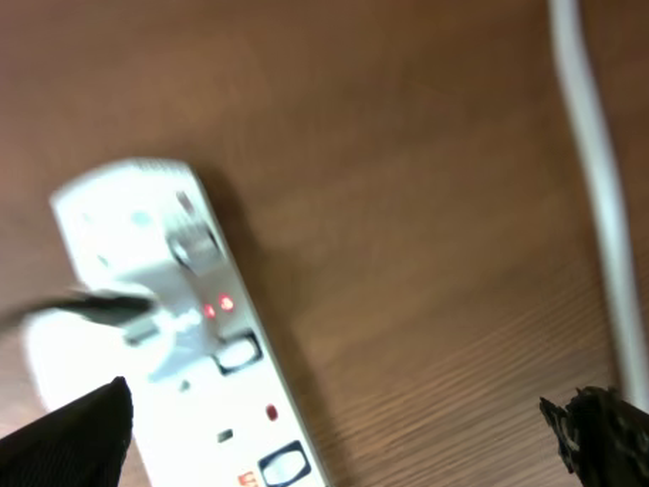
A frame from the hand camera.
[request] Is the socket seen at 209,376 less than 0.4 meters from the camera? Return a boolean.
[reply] true
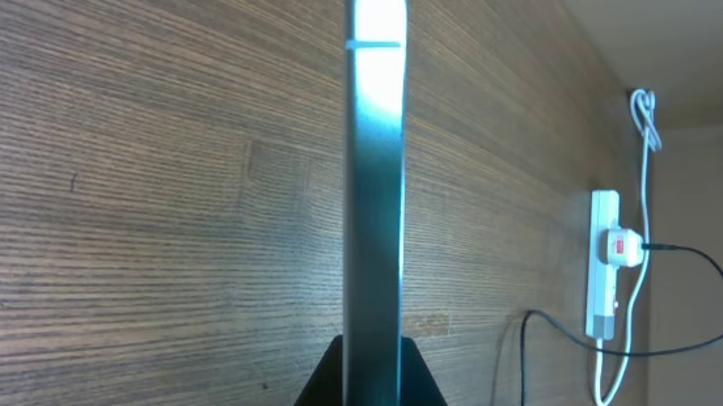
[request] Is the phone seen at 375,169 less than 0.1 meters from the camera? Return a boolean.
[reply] true
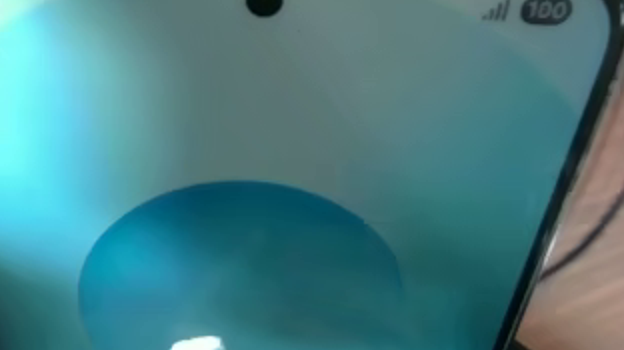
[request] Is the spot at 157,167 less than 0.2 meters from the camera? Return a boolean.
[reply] true
